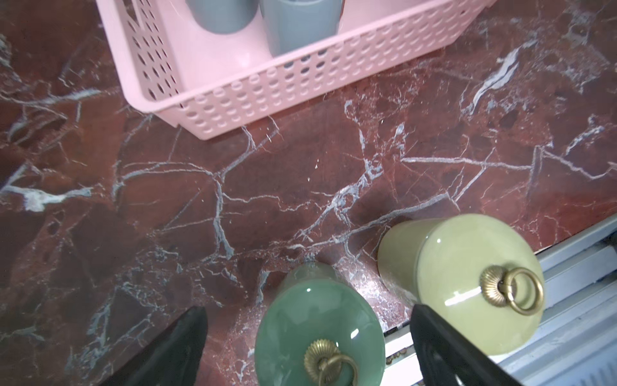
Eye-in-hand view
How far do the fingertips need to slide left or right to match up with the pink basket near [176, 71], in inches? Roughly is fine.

left by 6 in

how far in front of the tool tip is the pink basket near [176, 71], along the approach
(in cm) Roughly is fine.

20 cm

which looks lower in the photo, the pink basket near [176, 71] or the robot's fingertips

the robot's fingertips

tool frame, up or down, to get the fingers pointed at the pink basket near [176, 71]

up

